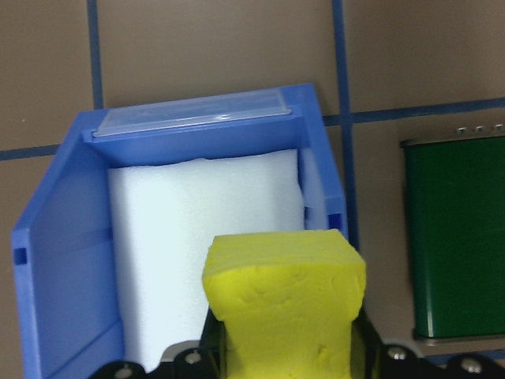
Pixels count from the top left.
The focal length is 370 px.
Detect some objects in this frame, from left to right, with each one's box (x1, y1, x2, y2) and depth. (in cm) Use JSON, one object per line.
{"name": "blue plastic bin", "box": [12, 84, 347, 379], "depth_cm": 24.3}
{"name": "white foam pad", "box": [109, 150, 304, 371], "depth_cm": 32.1}
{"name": "green metal tin", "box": [402, 136, 505, 339], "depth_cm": 27.4}

